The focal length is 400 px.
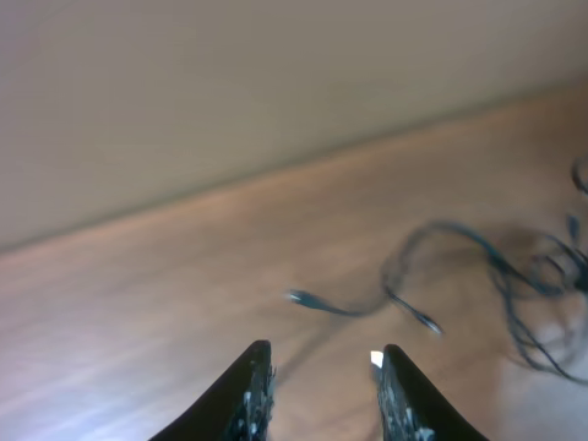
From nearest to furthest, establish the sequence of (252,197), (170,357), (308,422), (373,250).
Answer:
(308,422) → (170,357) → (373,250) → (252,197)

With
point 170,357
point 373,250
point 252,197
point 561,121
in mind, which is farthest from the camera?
point 561,121

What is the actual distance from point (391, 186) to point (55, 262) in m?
0.45

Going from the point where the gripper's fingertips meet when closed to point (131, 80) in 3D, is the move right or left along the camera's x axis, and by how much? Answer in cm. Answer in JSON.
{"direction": "left", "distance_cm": 16.6}

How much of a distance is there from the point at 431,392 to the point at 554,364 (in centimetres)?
47.0

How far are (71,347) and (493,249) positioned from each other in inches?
20.69

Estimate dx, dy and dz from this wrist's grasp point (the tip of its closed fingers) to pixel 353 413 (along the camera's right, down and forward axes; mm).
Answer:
(56, 171, 321)

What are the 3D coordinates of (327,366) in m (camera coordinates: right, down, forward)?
(0.038, 0.164, 0.442)

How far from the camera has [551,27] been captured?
530mm

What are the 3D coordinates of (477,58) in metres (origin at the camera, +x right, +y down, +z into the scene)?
(0.257, -0.228, 0.535)

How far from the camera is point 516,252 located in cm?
49.6

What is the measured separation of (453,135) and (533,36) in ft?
0.56

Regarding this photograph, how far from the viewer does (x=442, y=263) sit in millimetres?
495

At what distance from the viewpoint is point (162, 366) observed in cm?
45.4

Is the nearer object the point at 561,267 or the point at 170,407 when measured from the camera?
the point at 170,407

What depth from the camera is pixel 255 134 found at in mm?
519

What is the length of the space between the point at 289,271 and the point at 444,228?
215 millimetres

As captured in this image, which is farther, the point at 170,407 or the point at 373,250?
the point at 373,250

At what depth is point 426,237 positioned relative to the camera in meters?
0.52

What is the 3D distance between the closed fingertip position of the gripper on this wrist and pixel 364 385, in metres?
0.37

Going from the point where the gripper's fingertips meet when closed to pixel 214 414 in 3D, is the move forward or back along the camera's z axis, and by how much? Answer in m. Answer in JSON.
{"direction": "back", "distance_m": 0.034}

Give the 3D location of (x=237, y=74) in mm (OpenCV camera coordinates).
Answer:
(-60, -158, 435)

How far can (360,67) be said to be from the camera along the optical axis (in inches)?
19.00

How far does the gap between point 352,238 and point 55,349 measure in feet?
1.22

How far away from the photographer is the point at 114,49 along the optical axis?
37.4cm

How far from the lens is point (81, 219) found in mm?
542
